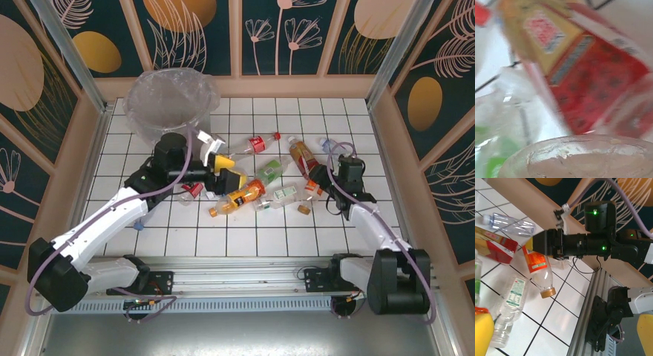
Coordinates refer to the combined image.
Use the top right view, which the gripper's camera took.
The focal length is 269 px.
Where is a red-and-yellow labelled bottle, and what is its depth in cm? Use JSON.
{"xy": [579, 64], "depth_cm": 14.7}
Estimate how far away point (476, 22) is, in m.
0.28
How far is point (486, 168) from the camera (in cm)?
20.5
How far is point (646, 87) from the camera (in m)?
0.13
